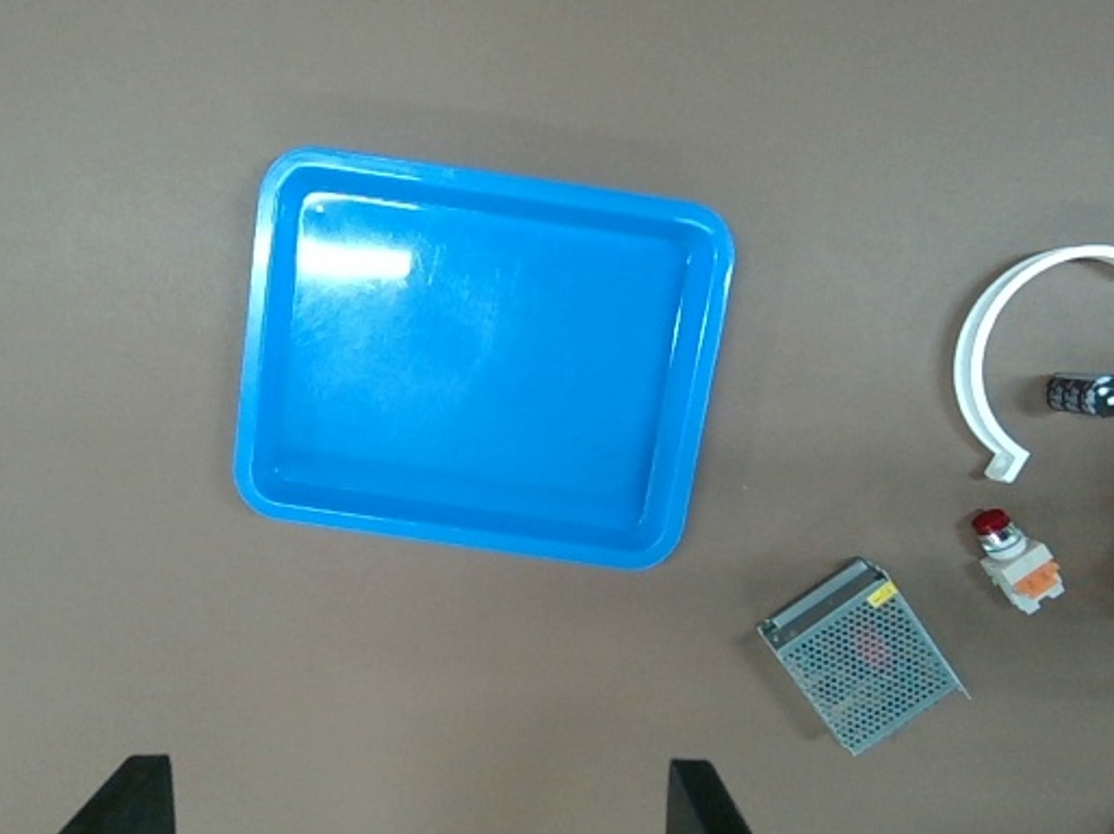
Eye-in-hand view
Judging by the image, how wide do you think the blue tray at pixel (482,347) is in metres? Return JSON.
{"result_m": 0.334}

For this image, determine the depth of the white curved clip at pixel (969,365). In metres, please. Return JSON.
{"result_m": 0.609}

